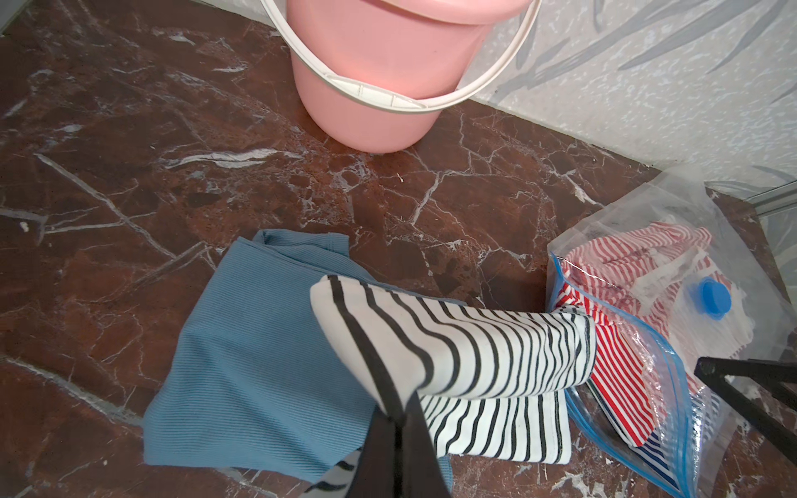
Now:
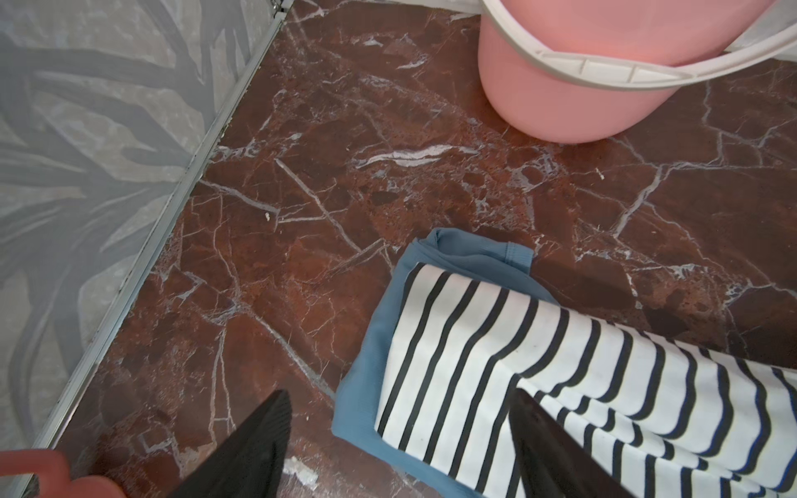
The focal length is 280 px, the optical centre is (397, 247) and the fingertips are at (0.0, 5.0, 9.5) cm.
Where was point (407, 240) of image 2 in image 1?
[232, 240]
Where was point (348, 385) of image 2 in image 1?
[159, 404]
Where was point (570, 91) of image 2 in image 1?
[359, 109]
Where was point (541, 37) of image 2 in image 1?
[326, 61]
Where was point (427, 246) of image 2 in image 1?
[253, 242]
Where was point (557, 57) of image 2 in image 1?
[340, 79]
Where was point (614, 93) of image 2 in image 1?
[384, 113]
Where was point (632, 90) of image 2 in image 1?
[394, 112]
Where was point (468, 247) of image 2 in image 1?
[295, 240]
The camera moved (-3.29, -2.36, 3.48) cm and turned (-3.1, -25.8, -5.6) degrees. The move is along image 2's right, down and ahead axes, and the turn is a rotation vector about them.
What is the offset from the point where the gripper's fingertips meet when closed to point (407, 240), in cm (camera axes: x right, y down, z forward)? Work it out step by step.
In image 1: (232, 240)
Lens distortion: small
Corrected for the turn = (232, 240) rotated by (3.1, 25.8, 5.6) degrees = (375, 218)
Shift in x = 375 - 407 = -32 px
Pixels from centre = 375 - 397 = -22 px
Depth = (focal length × move right - pixels from centre × move ahead) / shift = (280 × (-3.29) - (-22) × 3.48) / (-32) = (-921.2 - (-76.56)) / (-32) = -844.64 / (-32) = 26.4 cm
Right of the camera = (x - centre x) × depth / focal length = (407 - 397) × 26.4 / 280 = 0.9 cm
Down from the camera = (y - centre y) × depth / focal length = (240 - 247) × 26.4 / 280 = -0.7 cm
From the fingertips = (right, down, depth) - fingertips = (0.9, -0.7, 26.4) - (0.0, 5.0, 9.5) = (0.9, -5.7, 16.9) cm
Would closing now pinch that exact spot? no
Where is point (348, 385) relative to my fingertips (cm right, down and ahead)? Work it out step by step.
In image 1: (159, 404)
Lens distortion: small
Corrected for the turn = (159, 404) rotated by (3.1, 25.8, 5.6) degrees = (318, 340)
Shift in y = 340 - 385 = -45 px
Pixels from centre = 340 - 247 = 93 px
Depth = (focal length × move down - pixels from centre × move ahead) / shift = (280 × (-2.36) - 93 × 3.48) / (-45) = (-660.8 - 323.64) / (-45) = -984.44 / (-45) = 21.9 cm
Right of the camera ≈ -3.8 cm
Down from the camera ≈ 10.2 cm
From the fingertips = (right, down, depth) - fingertips = (-3.8, 10.2, 21.9) - (0.0, 5.0, 9.5) = (-3.8, 5.2, 12.4) cm
Would closing now pinch that exact spot? no
